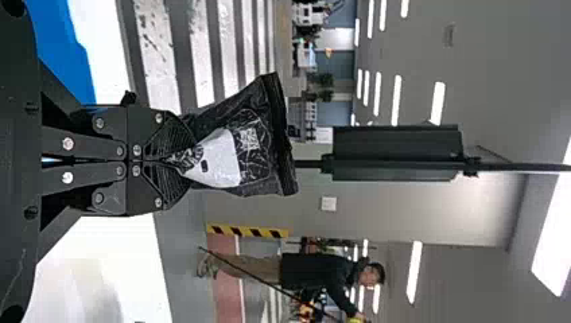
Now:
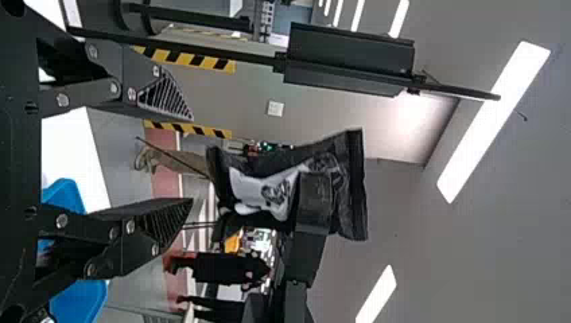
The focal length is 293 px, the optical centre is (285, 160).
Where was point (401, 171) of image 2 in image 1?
[482, 256]
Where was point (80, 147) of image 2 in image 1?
[151, 281]
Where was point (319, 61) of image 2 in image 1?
[365, 157]
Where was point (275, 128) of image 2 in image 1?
[331, 223]
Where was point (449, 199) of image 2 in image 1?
[555, 292]
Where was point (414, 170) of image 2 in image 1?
[498, 253]
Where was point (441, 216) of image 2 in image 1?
[552, 314]
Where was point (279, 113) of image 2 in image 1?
[333, 207]
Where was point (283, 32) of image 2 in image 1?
[328, 126]
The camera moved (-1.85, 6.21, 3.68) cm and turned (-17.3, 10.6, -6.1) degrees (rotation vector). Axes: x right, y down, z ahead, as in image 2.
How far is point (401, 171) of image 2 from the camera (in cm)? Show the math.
In image 1: (482, 256)
Lens distortion: small
Without the rotation = (482, 256) rotated by (17.3, -10.6, 6.1) degrees = (398, 175)
Parallax in y = 175 - 171 = 4 px, too small to triangulate
Depth ≈ 334.7 cm
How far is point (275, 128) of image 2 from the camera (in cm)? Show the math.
In image 1: (331, 223)
Lens distortion: small
Without the rotation = (331, 223) rotated by (17.3, -10.6, 6.1) degrees = (274, 135)
Parallax in y = 135 - 128 = 7 px, too small to triangulate
Depth ≈ 262.9 cm
